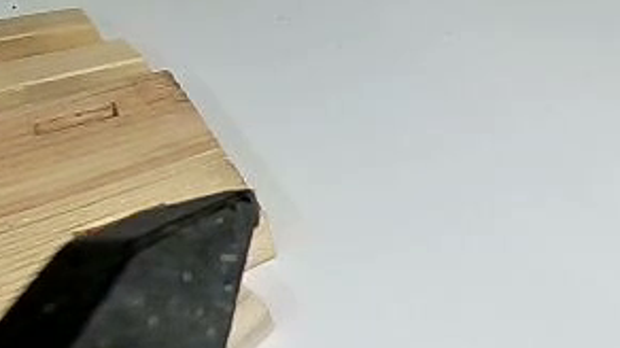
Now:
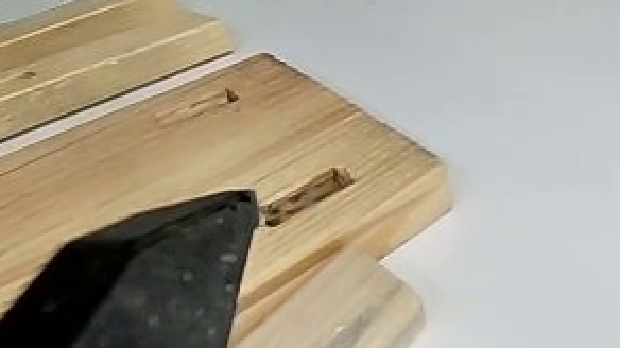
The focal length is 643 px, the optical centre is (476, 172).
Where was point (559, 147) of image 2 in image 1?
[425, 172]
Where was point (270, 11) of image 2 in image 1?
[175, 20]
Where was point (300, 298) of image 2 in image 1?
hidden
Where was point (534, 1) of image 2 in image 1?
[430, 25]
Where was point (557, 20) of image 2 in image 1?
[447, 46]
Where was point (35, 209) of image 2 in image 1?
out of view
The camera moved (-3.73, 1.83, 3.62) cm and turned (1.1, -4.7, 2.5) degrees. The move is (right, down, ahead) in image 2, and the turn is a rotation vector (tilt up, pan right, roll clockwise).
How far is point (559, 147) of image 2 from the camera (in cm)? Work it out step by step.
In image 1: (425, 172)
Lens distortion: small
Without the rotation = (425, 172) rotated by (-1.1, 4.7, -2.5) degrees = (478, 185)
Shift in x = 478 - 559 = -81 px
Pixels from centre = 478 - 476 = 2 px
Depth = (focal length * move right - pixels from centre * move ahead) / shift = (643 * (-3.73) - 2 * 3.62) / (-81) = (-2398.39 - 7.24) / (-81) = -2405.63 / (-81) = 29.7 cm
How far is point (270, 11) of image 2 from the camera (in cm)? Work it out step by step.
In image 1: (175, 20)
Lens distortion: small
Without the rotation = (175, 20) rotated by (-1.1, 4.7, -2.5) degrees = (232, 50)
Shift in y = 50 - 11 = 39 px
Pixels from centre = 50 - 172 = -122 px
Depth = (focal length * move down - pixels from centre * move ahead) / shift = (643 * 1.83 - (-122) * 3.62) / 39 = (1176.69 - (-441.64)) / 39 = 1618.33 / 39 = 41.5 cm
